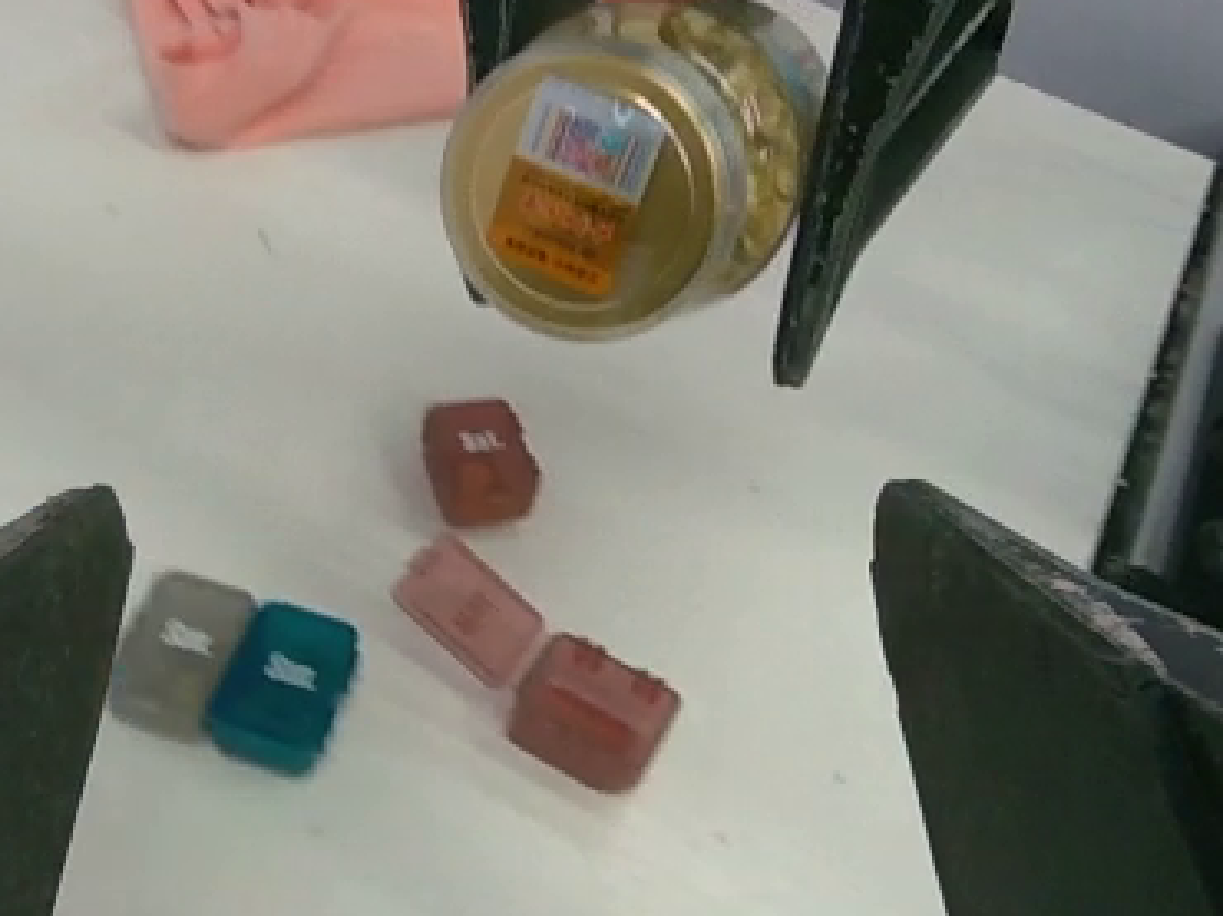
the jar camera distance - 165 mm
the red box at (596, 712) grip opening - 37 mm
range to the red box at (596, 712) - 327 mm
the grey box at (190, 620) observed depth - 330 mm
